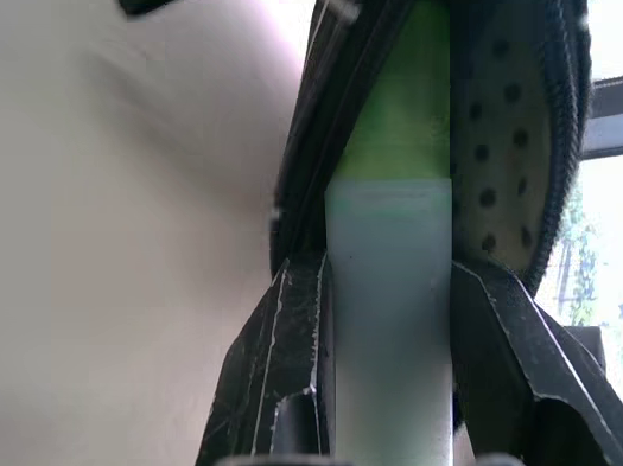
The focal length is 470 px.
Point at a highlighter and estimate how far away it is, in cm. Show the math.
Position in the image: (393, 236)
Endpoints: (328, 249), (450, 248)
Apparent size = sqrt((450 - 328)**2 + (249 - 248)**2) = 122 px
Physical size ~ 2.3 cm
Distance from the camera = focal length * physical size / apparent size = 470 * 2.3 / 122 = 8.9 cm
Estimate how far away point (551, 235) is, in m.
0.097
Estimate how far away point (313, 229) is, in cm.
9.1
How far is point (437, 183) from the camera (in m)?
0.086
